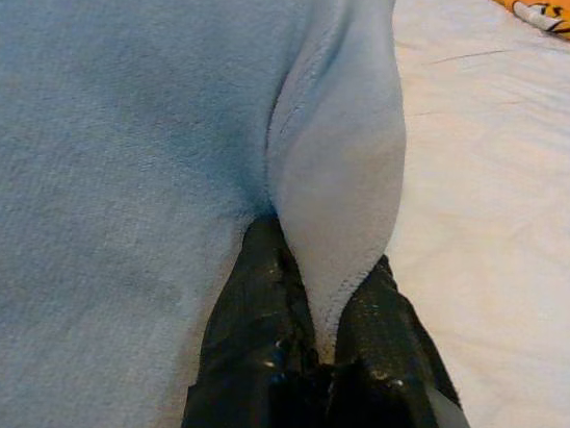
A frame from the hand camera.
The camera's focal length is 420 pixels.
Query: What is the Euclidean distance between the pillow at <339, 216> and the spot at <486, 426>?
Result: About 20.6 cm apart.
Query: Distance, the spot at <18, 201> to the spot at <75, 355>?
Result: I'd say 2.7 cm.
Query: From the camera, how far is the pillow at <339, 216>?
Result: Estimated at 7.6 cm.
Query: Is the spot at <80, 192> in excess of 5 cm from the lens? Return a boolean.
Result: true
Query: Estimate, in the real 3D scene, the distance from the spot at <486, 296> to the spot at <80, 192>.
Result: Somewhere around 27.2 cm.
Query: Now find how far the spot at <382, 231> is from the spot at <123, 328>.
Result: Close to 4.9 cm.
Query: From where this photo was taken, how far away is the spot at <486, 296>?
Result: Roughly 28.1 cm.
